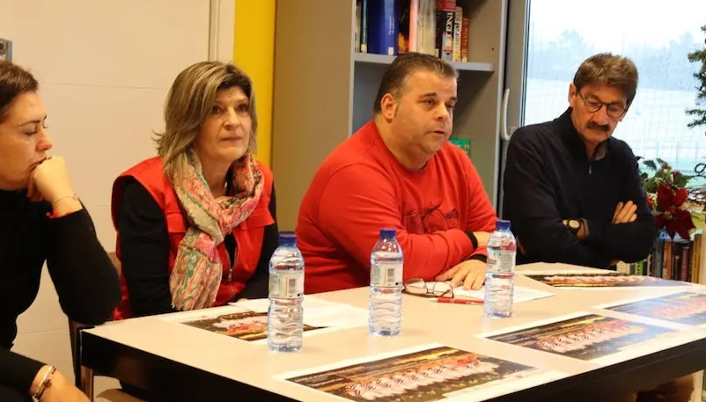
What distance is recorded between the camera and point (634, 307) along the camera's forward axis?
235cm

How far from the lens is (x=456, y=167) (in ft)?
9.61

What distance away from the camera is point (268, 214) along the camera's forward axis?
2613 millimetres

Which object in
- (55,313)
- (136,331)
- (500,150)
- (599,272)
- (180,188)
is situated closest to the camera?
(136,331)

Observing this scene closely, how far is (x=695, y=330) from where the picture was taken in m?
2.12

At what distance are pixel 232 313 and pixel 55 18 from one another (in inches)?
66.0

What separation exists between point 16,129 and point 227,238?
703 millimetres

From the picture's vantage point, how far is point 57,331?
136 inches

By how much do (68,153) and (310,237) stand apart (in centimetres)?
115

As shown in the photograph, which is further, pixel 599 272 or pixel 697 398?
pixel 697 398

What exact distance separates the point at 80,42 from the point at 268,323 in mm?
1943

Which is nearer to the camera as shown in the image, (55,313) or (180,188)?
(180,188)

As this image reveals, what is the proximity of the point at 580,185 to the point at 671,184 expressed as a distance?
2.45 feet

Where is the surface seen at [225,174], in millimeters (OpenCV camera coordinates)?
(-343, -71, 2580)

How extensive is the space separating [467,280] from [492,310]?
0.34 metres

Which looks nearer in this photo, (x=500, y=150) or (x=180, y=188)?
(x=180, y=188)

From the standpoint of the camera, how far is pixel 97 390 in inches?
139

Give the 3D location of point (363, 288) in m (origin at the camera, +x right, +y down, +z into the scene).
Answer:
(0.03, 0.23, 2.45)

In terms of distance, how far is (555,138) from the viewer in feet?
10.5

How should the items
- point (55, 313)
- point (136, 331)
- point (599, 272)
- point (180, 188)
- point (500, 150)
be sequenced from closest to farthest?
point (136, 331) → point (180, 188) → point (599, 272) → point (55, 313) → point (500, 150)

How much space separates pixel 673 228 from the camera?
145 inches

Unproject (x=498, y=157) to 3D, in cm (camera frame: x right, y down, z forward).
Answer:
(68, -21, 448)

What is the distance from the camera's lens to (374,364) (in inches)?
66.0
